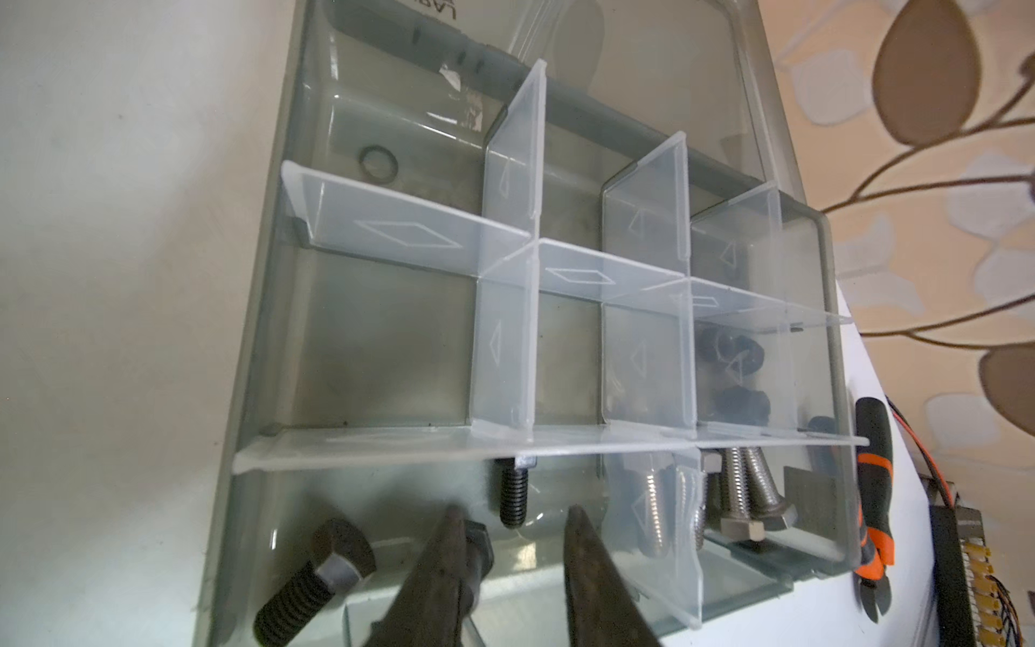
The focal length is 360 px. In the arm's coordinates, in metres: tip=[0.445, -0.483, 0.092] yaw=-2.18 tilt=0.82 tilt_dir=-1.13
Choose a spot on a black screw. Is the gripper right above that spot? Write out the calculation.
Black screw: at (512, 488)
Going straight down, the gripper lands at: (440, 486)
Gap right in the image ≈ 0.028 m
Gap up in the image ≈ -0.001 m
Image right, in the arm's axes = (cos(yaw), sin(yaw)) = (cos(-2.18), sin(-2.18)) = (-0.572, -0.820)
Image up, in the arm's axes = (-sin(yaw), cos(yaw)) = (0.820, -0.572)
Move = gap right * image right + gap up * image up = 0.028 * (-0.572, -0.820) + (-0.001) * (0.820, -0.572) = (-0.017, -0.022) m
Target = tip + move = (0.445, -0.483) + (-0.017, -0.022) = (0.428, -0.505) m
Distance to move = sqrt((-0.017)^2 + (-0.022)^2) = 0.028 m
Lined up (within 0.02 m)? 0.028 >= 0.02, so no
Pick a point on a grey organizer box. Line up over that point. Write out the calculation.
Grey organizer box: at (458, 340)
Going straight down, the gripper lands at: (440, 486)
Gap right in the image ≈ 0.005 m
Gap up in the image ≈ 0.057 m
Image right, in the arm's axes = (cos(yaw), sin(yaw)) = (cos(-2.18), sin(-2.18)) = (-0.572, -0.820)
Image up, in the arm's axes = (-sin(yaw), cos(yaw)) = (0.820, -0.572)
Move = gap right * image right + gap up * image up = 0.005 * (-0.572, -0.820) + 0.057 * (0.820, -0.572) = (0.044, -0.037) m
Target = tip + move = (0.445, -0.483) + (0.044, -0.037) = (0.489, -0.520) m
Distance to move = sqrt(0.044^2 + (-0.037)^2) = 0.057 m
Lined up before the move (within 0.02 m)? 0.057 >= 0.02, so no
